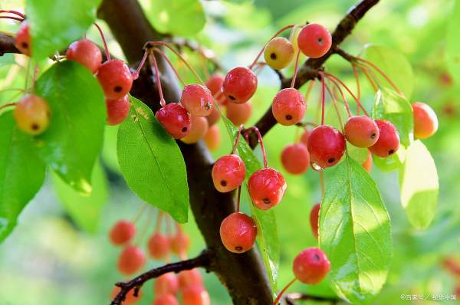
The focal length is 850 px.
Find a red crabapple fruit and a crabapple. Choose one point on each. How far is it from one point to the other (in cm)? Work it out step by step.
Red crabapple fruit: at (266, 188), depth ≈ 23.0 cm
Crabapple: at (326, 145), depth ≈ 23.5 cm
Offset across the image ≈ 2.0 cm
Depth offset = 23.5 - 23.0 = 0.5 cm
Straight-line distance = √(offset across the image² + depth offset²) = √(2.0² + 0.5²) = 2.1 cm
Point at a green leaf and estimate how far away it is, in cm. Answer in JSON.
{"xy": [260, 216], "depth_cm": 24.0}
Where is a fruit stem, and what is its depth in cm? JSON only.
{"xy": [178, 55], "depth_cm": 25.7}
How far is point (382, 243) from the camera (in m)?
0.23
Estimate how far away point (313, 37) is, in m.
0.24
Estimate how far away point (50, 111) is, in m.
0.20
